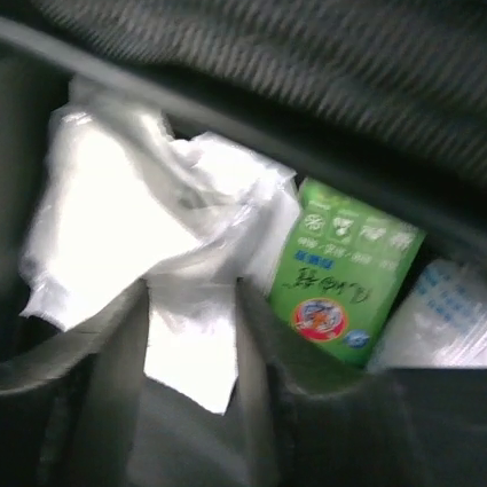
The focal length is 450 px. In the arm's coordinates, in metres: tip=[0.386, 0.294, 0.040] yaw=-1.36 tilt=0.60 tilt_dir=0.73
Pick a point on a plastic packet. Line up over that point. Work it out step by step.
Plastic packet: at (456, 320)
Where the gripper would land: (191, 290)
Error right in the image ≈ 0.075 m
Error up in the image ≈ 0.013 m (as if seen from straight overhead; perspective puts the point's pixel below the landing spot)
Image right, in the arm's axes = (cos(yaw), sin(yaw)) = (cos(-1.36), sin(-1.36)) = (0.209, -0.978)
Image up, in the arm's axes = (-sin(yaw), cos(yaw)) = (0.978, 0.209)
Move = error right × image right + error up × image up = 0.075 × (0.209, -0.978) + 0.013 × (0.978, 0.209) = (0.028, -0.071) m
Target = tip + move = (0.386, 0.294) + (0.028, -0.071) = (0.414, 0.223) m
Distance to move = √(0.028² + (-0.071)²) = 0.076 m
Lined up before moving (within 0.02 m)? 0.076 ≥ 0.02, so no
